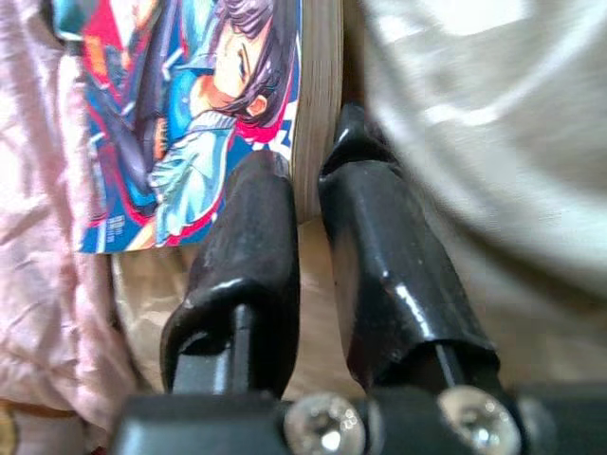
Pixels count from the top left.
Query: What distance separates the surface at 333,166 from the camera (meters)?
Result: about 0.084 meters
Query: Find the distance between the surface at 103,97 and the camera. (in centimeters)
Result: about 19.1 centimeters
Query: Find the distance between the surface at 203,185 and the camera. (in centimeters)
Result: about 14.3 centimeters
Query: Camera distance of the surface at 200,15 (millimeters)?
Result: about 135 millimeters
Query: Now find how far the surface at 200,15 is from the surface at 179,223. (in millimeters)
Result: about 78 millimeters
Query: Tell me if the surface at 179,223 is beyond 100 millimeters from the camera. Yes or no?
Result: yes
